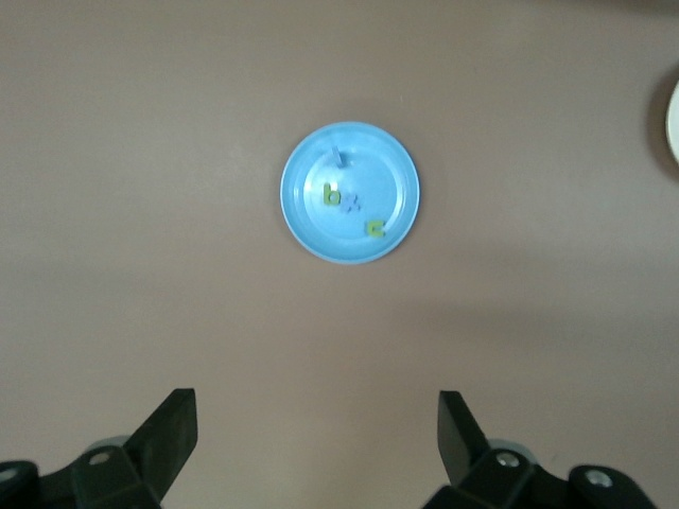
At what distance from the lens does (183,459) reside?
5.40 inches

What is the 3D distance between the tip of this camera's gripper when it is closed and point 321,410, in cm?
52.7

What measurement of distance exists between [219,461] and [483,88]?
717 mm

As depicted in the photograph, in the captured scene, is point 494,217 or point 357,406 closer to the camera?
point 494,217

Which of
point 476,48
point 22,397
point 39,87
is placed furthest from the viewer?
point 22,397

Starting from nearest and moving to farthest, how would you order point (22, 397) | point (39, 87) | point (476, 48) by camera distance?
point (476, 48) → point (39, 87) → point (22, 397)

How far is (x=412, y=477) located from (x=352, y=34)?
68.9cm

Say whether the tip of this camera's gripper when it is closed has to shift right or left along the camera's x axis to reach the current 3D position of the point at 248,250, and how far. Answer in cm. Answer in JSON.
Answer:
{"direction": "left", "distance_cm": 13.5}

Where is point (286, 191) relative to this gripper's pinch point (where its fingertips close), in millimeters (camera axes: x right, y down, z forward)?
(-71, -161, 434)

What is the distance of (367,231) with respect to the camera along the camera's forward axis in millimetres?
613

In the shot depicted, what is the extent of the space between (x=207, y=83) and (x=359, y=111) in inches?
9.04

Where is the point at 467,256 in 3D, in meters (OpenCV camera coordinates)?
(0.186, -0.005, 0.615)

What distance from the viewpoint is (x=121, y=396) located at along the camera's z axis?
26.66 inches

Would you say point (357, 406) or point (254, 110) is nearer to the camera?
point (254, 110)

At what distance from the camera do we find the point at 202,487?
2.259 ft

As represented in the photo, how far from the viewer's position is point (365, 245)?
23.98 inches

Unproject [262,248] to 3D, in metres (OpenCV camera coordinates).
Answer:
(-0.123, -0.016, 0.632)

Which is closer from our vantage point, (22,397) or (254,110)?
(254,110)

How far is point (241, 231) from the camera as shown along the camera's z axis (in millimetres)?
631

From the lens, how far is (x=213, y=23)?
59.6 centimetres

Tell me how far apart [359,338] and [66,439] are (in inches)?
20.89

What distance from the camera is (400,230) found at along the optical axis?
59.6 cm

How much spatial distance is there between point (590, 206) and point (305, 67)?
462mm

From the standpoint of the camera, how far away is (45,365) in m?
0.68

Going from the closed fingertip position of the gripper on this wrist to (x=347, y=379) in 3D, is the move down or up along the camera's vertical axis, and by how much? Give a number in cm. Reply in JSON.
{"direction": "down", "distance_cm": 12.7}

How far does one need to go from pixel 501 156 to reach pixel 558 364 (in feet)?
1.07

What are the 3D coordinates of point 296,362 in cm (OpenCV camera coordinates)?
(-7.3, 16.3, 65.1)
